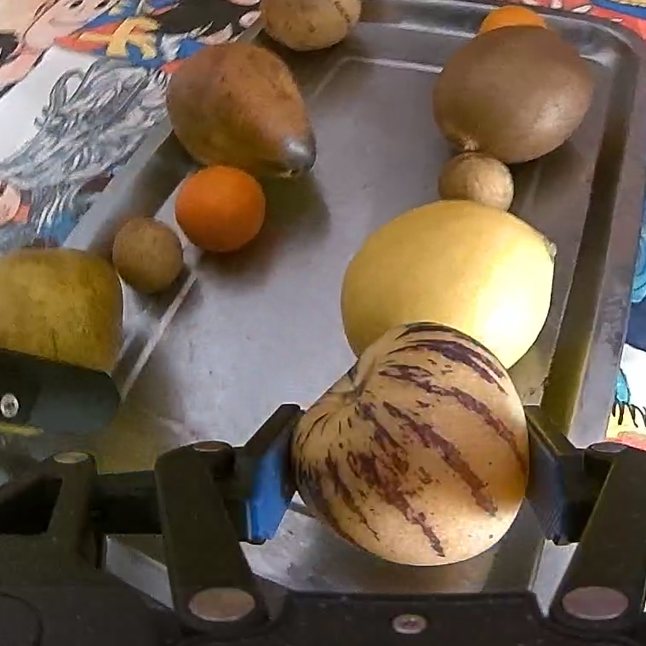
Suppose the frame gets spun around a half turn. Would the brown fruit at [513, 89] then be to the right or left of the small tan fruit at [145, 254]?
left
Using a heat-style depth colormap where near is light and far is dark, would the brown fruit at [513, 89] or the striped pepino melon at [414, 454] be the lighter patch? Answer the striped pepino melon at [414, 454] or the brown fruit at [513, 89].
the striped pepino melon
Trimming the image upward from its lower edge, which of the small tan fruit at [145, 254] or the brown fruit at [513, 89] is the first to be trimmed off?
the small tan fruit
